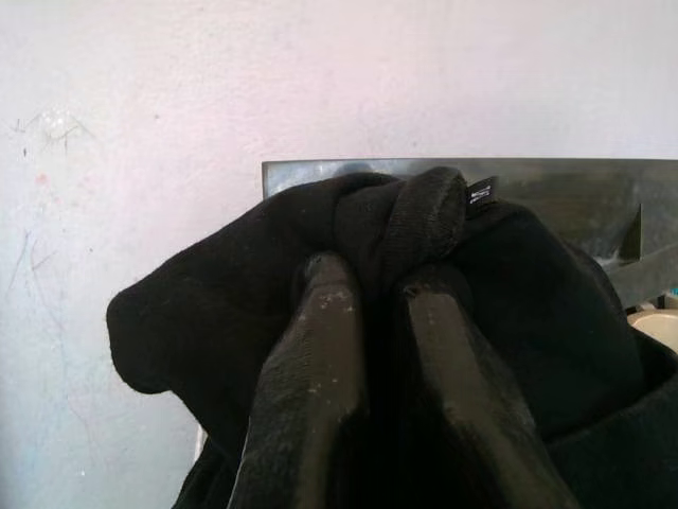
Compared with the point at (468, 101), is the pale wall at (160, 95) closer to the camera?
Yes.

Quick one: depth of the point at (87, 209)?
19.5 inches.

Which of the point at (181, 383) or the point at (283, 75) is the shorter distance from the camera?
The point at (181, 383).

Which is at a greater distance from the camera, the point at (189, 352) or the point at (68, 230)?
The point at (68, 230).

